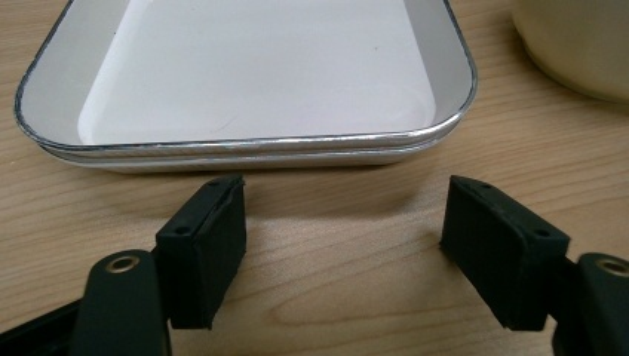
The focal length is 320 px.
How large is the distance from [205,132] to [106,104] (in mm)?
46

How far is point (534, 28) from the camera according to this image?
5.14 inches

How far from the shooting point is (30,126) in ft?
0.323

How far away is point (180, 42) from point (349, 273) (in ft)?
0.421

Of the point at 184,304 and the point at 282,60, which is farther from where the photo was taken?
the point at 282,60

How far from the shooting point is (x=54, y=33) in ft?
0.395

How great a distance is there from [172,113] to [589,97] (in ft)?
0.579

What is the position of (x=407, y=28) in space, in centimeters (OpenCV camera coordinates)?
(4.4, -7.1, 15.2)

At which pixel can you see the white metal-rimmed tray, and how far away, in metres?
[260, 76], 0.138 metres

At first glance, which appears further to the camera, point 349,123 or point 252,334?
point 349,123

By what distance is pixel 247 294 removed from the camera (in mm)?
97

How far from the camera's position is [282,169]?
0.390 feet

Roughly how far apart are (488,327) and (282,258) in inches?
2.51

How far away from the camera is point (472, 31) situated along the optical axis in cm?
16.0

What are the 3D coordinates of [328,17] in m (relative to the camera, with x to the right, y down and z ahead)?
(0.007, -0.079, 0.157)

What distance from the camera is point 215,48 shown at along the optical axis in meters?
0.147

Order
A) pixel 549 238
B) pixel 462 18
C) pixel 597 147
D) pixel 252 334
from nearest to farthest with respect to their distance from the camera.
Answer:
pixel 549 238 → pixel 252 334 → pixel 597 147 → pixel 462 18

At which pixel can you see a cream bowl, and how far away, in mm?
[579, 45], 119 mm

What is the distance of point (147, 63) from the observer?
14.3 cm
